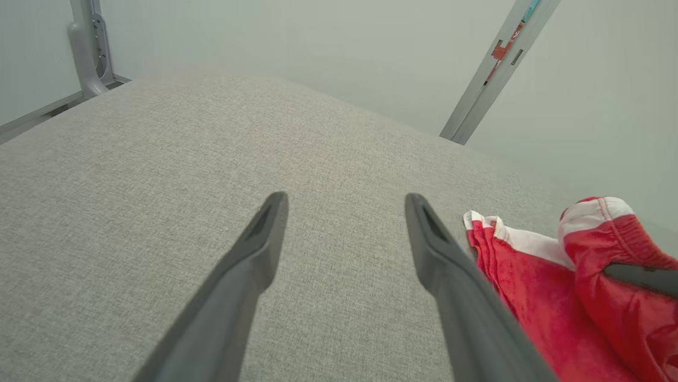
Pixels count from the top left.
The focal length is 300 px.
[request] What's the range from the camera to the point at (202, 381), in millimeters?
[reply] 55 millimeters or so.
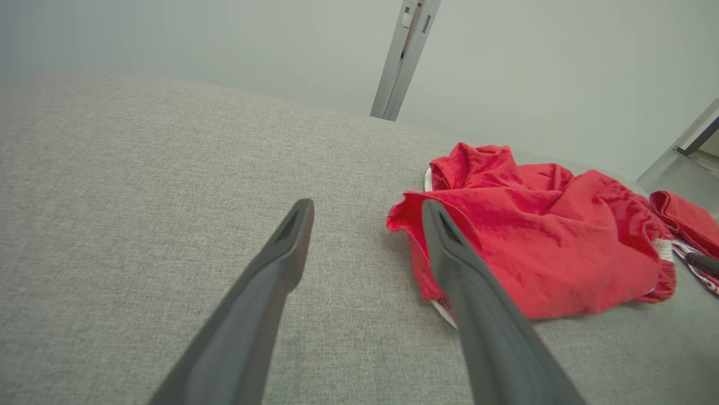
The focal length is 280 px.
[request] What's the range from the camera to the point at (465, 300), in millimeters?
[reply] 70 millimeters or so.
